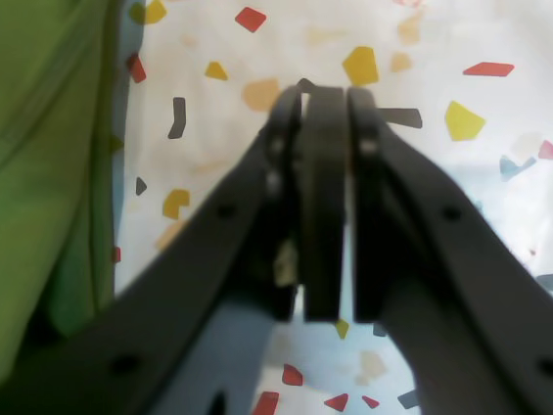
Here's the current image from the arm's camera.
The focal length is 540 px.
What's the distance to pixel 77,247 from the camera position?
A: 19.4 centimeters
B: 38.3 centimeters
C: 149.1 centimeters
D: 75.5 centimeters
A
distance from camera to pixel 212,103?
A: 18.3 centimeters
B: 8.8 centimeters
A
Which would the camera see as farther away: pixel 538,323 or pixel 444,131?
A: pixel 538,323
B: pixel 444,131
B
Quick one: depth of pixel 53,313?
A: 9.8 centimeters
B: 19.9 centimeters
C: 14.0 centimeters
D: 28.3 centimeters
B
From this vantage point, how far off is pixel 348,408?
A: 19.9 centimeters
B: 2.4 centimeters
C: 9.8 centimeters
D: 4.8 centimeters
A
What depth would a depth sensor at the camera report for pixel 122,105?
A: 19.2 centimeters
B: 11.5 centimeters
A
